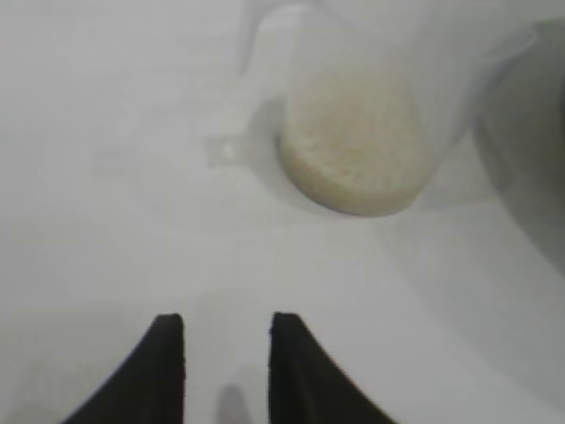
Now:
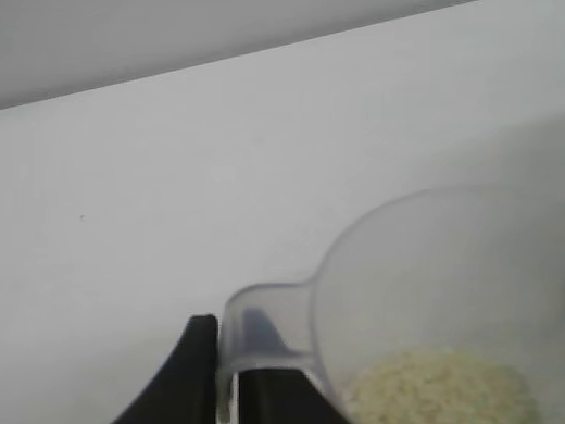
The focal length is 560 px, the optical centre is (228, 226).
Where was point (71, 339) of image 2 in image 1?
[124, 30]
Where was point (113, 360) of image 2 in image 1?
[154, 48]
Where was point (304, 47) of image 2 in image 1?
out of view
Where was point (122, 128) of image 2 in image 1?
out of view
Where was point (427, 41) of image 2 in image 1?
out of view
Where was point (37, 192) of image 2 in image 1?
out of view
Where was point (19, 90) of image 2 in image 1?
out of view
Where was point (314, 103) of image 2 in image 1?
out of view
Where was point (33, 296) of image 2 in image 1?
out of view
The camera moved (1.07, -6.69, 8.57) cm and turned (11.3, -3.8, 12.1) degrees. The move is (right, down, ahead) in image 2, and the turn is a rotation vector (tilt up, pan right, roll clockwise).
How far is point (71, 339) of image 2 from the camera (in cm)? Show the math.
In image 1: (124, 30)
Lens distortion: small
Corrected for the turn = (124, 30) rotated by (-11.3, 3.8, -12.1) degrees = (140, 169)
Parallax in y = 169 - 339 = -170 px
Pixels from centre = 169 - 226 = -57 px
Depth = (focal length * move down - pixels from centre * move ahead) / parallax = (560 * (-6.69) - (-57) * 8.57) / (-170) = (-3746.4 - (-488.49)) / (-170) = -3257.91 / (-170) = 19.2 cm
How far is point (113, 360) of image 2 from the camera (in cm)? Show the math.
In image 1: (154, 48)
Lens distortion: small
Corrected for the turn = (154, 48) rotated by (-11.3, 3.8, -12.1) degrees = (171, 178)
Parallax in y = 178 - 360 = -182 px
Pixels from centre = 178 - 226 = -48 px
Depth = (focal length * move down - pixels from centre * move ahead) / parallax = (560 * (-6.69) - (-48) * 8.57) / (-182) = (-3746.4 - (-411.36)) / (-182) = -3335.04 / (-182) = 18.3 cm
